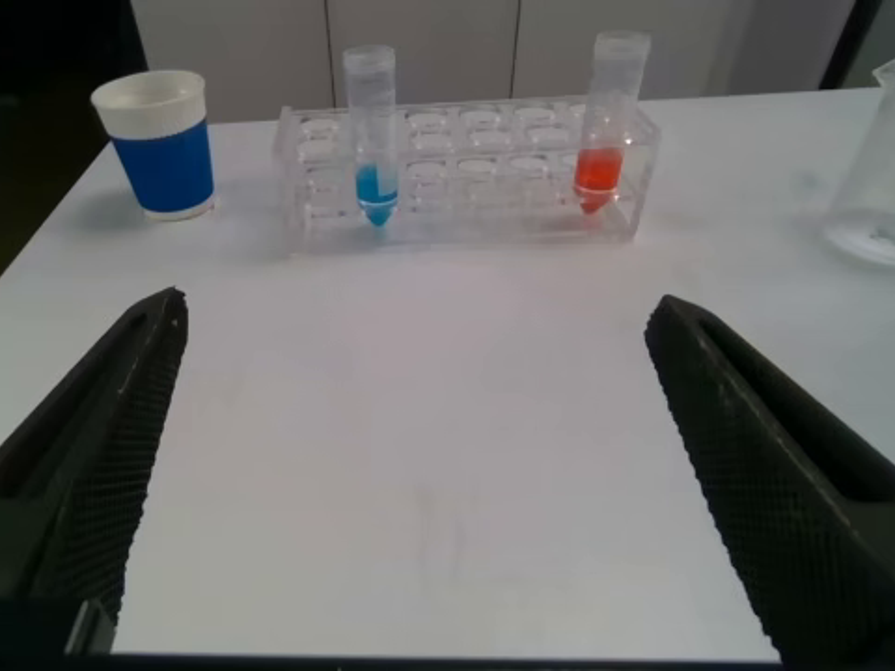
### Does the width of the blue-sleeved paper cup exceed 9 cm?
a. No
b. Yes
a

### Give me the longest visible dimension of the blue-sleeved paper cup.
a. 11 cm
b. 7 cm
a

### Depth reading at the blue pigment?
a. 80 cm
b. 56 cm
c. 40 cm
c

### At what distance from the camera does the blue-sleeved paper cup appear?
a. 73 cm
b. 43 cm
b

